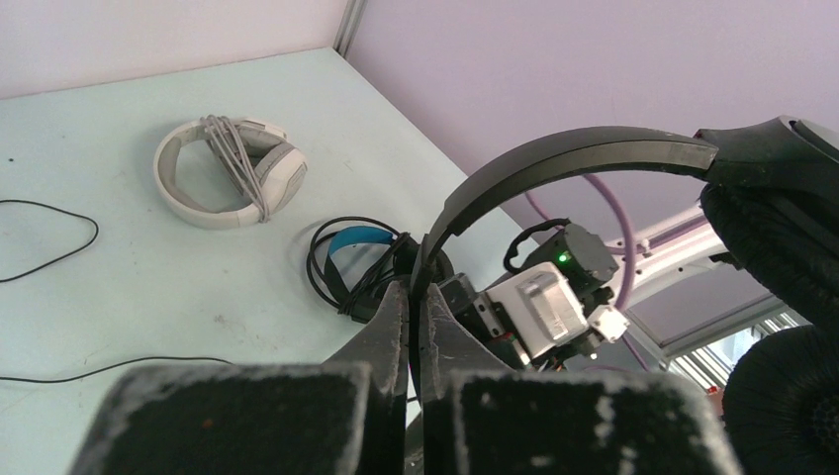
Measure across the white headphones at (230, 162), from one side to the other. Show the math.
True size ≈ 15.8 cm
Opposite edges: (227, 227), (232, 120)
Size in pixels = √((232 − 227)² + (227 − 120)²) = 107 px
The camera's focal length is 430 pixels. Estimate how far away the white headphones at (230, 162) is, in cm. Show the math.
Depth = focal length × true size ÷ size in pixels = 430 × 15.8 ÷ 107 = 63.5 cm
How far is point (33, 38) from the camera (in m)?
0.555
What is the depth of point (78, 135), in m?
0.595
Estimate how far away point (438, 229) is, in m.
0.123
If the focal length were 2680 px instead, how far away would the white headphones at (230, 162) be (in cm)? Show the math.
Depth = focal length × true size ÷ size in pixels = 2680 × 15.8 ÷ 107 = 395.7 cm
